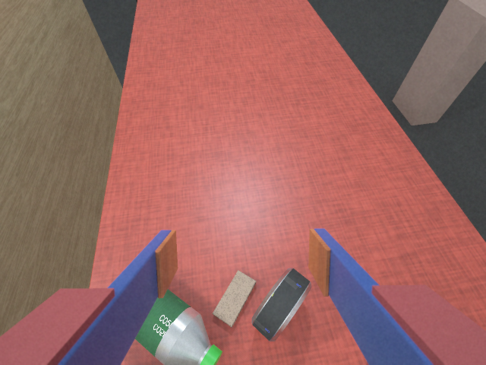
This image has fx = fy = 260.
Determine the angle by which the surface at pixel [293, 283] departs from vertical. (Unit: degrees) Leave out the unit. 65
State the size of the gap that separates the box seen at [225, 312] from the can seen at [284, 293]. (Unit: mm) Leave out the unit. 21
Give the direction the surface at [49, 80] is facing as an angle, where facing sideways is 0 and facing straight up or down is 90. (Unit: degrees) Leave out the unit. 0
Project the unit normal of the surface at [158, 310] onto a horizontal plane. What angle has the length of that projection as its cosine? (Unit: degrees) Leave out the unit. 76
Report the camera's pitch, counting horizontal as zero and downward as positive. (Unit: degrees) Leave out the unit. 55
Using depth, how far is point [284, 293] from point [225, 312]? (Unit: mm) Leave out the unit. 101
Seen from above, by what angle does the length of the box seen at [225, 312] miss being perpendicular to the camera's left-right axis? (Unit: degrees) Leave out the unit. 32
